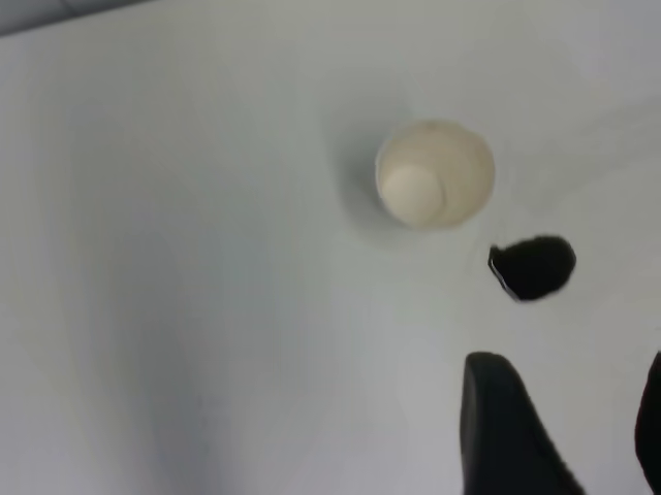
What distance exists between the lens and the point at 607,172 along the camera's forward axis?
1.928 ft

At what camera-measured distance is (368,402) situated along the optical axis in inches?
22.01

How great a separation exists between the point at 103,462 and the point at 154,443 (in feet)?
0.15

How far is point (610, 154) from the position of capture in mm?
589

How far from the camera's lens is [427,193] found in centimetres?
57.1

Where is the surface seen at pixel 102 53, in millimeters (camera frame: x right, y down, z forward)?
(-213, -184, 580)

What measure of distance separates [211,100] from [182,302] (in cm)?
18.6

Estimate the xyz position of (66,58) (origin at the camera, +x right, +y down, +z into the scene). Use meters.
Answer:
(-0.245, -0.179, 0.578)

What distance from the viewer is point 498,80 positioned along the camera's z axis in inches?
23.28

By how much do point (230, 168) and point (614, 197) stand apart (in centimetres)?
35.2

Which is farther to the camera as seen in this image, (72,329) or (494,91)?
(494,91)

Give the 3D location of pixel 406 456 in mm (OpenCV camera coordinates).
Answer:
(60, 177, 556)

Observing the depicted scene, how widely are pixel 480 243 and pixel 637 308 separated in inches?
6.01

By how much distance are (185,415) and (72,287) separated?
0.15m

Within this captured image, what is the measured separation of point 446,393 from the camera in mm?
563

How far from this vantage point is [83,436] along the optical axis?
1.794 feet

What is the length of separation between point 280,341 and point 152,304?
117mm

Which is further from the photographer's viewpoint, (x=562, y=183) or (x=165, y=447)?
(x=562, y=183)

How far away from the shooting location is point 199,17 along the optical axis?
58.6cm

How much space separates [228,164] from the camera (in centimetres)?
57.5
